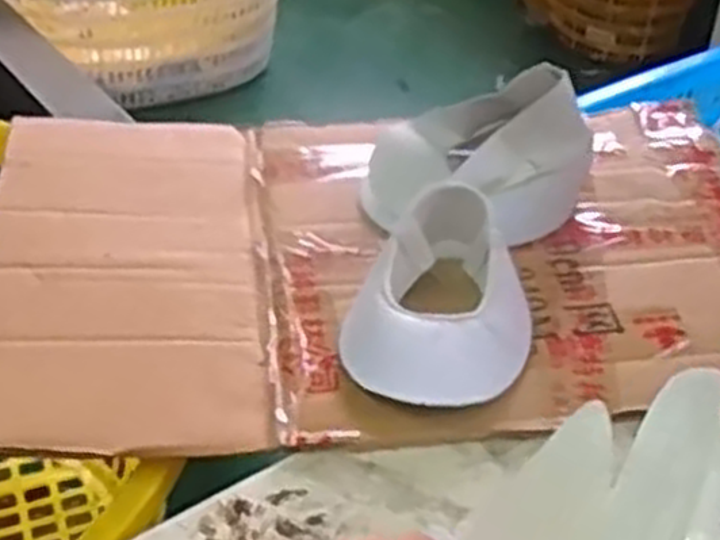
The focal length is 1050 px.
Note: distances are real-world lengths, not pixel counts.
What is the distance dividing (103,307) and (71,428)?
10.1 cm

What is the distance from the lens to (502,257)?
2.056 ft

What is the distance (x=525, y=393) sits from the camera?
0.594m

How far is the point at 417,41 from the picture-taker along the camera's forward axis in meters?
2.674

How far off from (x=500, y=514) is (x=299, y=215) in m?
0.287

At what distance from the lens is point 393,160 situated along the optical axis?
74.5 centimetres

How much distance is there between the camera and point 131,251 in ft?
2.196

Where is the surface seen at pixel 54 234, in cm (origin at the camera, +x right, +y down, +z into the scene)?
(-18.5, -2.1, 65.9)

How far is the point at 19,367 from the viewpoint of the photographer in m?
0.584

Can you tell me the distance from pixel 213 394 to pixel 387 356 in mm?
99

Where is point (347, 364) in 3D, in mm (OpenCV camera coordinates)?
(-6, 55, 602)

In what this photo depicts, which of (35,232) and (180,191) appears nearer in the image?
(35,232)

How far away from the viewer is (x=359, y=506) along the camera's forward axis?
0.537 meters

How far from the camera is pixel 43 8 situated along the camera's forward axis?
7.419 feet

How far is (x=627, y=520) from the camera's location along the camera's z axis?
1.519 ft

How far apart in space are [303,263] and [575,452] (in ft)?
0.833

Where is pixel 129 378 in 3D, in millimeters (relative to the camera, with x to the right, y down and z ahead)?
(-125, 60, 585)

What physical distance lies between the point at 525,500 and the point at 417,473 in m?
0.076

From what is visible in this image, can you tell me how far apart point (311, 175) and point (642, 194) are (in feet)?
0.779
